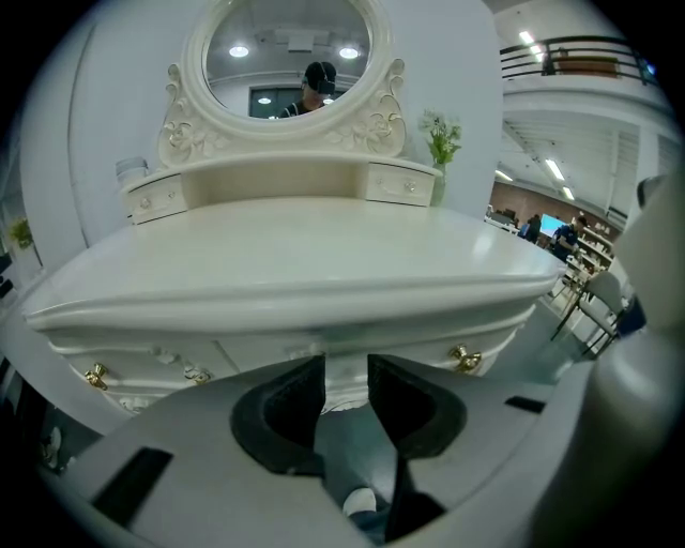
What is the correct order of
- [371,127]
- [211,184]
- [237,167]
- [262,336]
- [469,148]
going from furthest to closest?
1. [469,148]
2. [371,127]
3. [211,184]
4. [237,167]
5. [262,336]

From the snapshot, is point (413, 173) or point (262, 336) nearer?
point (262, 336)

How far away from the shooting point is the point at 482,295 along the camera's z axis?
0.237 ft

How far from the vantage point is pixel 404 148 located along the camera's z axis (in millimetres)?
363

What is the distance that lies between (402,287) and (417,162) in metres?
0.505

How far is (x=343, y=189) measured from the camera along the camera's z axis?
36.2 cm

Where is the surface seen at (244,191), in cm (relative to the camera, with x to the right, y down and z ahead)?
(-23.8, -20.2, 31.7)

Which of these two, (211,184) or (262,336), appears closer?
(262,336)

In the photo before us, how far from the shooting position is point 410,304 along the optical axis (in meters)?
0.065

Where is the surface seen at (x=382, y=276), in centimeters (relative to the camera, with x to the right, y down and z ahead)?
(1.6, 0.0, 6.7)

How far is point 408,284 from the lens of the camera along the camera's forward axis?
6.6 cm

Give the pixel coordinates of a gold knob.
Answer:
(463, 359)

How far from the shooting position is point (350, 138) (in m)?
0.325

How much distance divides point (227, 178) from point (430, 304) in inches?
17.03

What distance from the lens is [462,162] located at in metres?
0.436

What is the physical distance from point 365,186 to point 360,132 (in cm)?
16.8

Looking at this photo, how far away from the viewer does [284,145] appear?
0.299 meters
